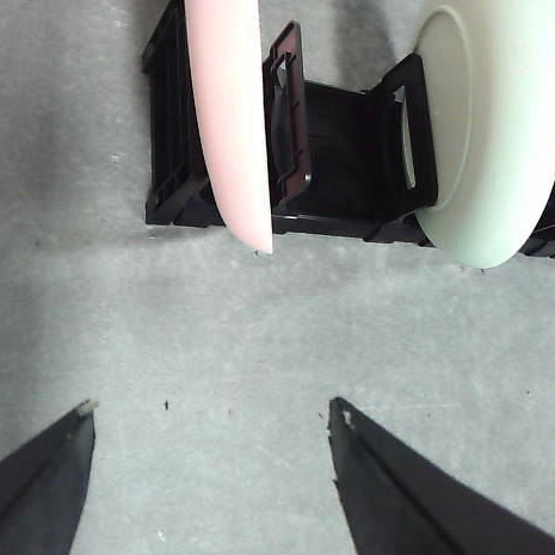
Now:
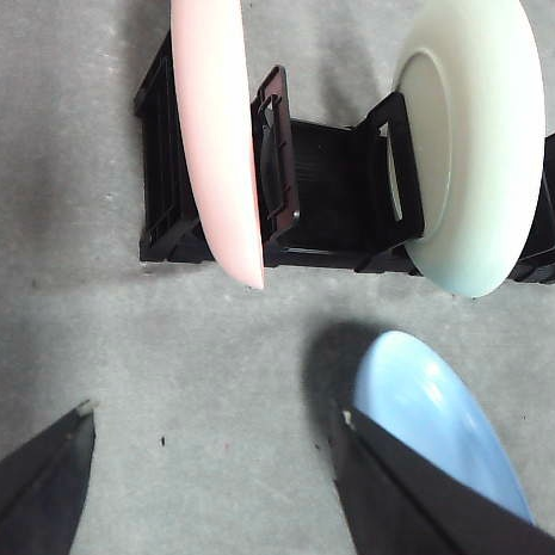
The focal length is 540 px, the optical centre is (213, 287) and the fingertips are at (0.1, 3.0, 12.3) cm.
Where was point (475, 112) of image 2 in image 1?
[498, 74]
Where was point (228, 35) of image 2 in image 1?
out of view
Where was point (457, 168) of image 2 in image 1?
[475, 134]
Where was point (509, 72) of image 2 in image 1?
[535, 31]
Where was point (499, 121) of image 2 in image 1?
[523, 83]
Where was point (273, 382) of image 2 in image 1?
[278, 350]
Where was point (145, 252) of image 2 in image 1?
[150, 214]
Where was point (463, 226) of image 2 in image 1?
[478, 194]
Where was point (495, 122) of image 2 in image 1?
[519, 84]
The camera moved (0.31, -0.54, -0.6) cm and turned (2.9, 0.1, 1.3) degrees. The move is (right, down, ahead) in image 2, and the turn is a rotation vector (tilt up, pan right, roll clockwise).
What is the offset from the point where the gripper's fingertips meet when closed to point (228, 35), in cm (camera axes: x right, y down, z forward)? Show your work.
In image 1: out of view, so can't triangulate
Depth ≈ 21.6 cm
Right of the camera = (x − centre x) × depth / focal length = (228 − 213) × 21.6 / 540 = 0.6 cm
Down from the camera = (y − centre y) × depth / focal length = (35 − 287) × 21.6 / 540 = -10.1 cm
Offset = (right, down, depth) − fingertips = (0.6, -10.1, 21.6) − (0.1, 3.0, 12.3) = (0.5, -13.1, 9.3) cm
Is that point where the fingertips would close? no
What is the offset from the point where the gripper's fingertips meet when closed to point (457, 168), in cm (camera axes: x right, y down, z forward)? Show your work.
In image 1: (475, 134)
Lens distortion: small, but the parallax is too slight for a reliable depth
Depth ≈ 29.5 cm
Right of the camera ≈ 13.2 cm
Down from the camera ≈ -6.4 cm
Offset = (right, down, depth) − fingertips = (13.2, -6.4, 29.5) − (0.1, 3.0, 12.3) = (13.1, -9.4, 17.2) cm
Is that point where the fingertips would close? no
